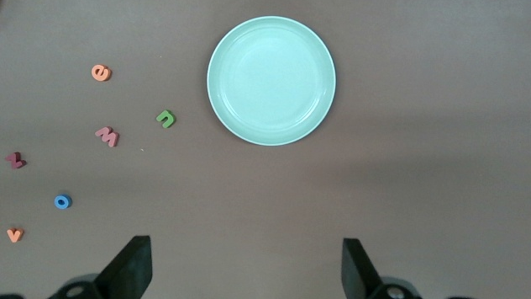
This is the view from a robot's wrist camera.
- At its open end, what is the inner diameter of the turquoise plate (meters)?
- about 0.188 m
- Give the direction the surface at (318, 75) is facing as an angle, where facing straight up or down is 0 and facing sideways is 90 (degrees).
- about 27 deg
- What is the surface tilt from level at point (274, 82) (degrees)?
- about 0 deg
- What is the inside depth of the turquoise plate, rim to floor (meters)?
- about 0.019 m
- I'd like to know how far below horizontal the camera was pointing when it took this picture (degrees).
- about 73 deg
